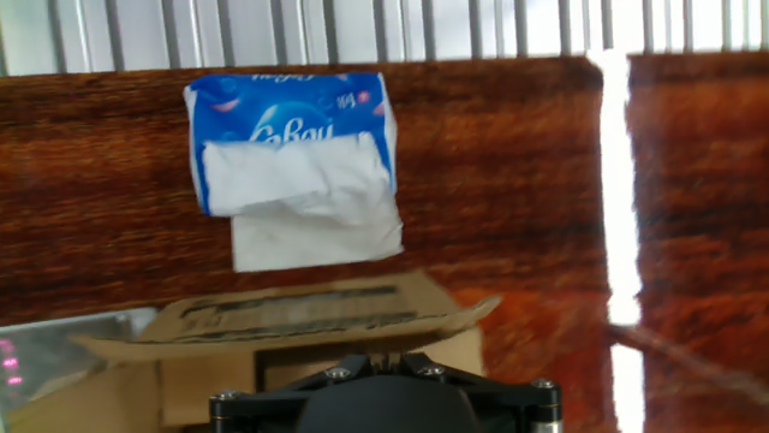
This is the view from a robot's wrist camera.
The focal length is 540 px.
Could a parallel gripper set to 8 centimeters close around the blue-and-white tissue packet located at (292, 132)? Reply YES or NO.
NO
